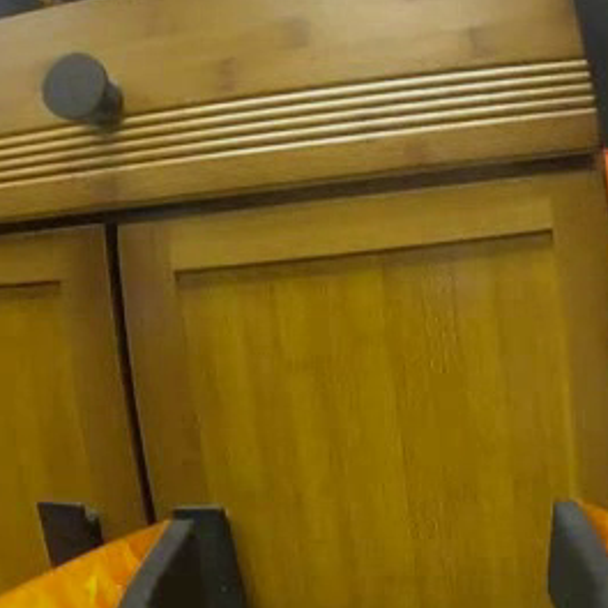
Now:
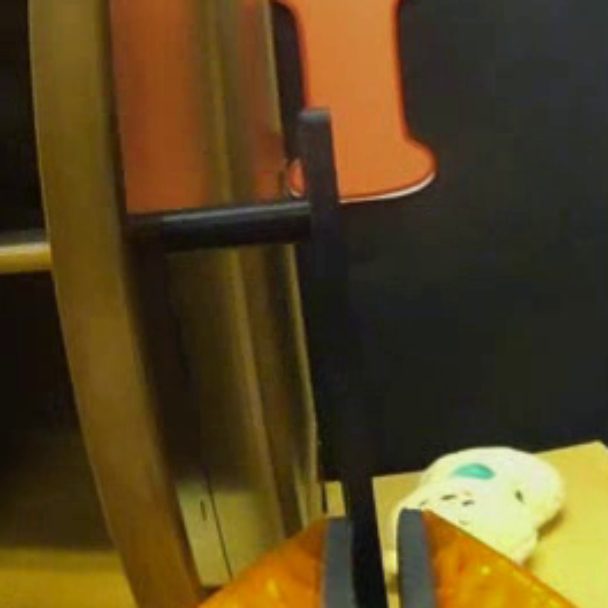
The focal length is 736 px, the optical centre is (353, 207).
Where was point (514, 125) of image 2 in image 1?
out of view
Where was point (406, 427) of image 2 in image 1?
out of view
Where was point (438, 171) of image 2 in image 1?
out of view
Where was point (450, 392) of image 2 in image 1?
out of view
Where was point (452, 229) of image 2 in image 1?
out of view
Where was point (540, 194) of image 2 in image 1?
out of view
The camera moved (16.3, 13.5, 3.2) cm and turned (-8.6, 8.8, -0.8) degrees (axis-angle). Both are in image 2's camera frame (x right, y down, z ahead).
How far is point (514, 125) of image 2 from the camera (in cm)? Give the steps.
Same point in image 1: out of view, so can't triangulate
Estimated depth ≈ 88.7 cm
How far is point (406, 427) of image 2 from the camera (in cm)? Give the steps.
Same point in image 1: out of view, so can't triangulate
Estimated depth ≈ 92.5 cm
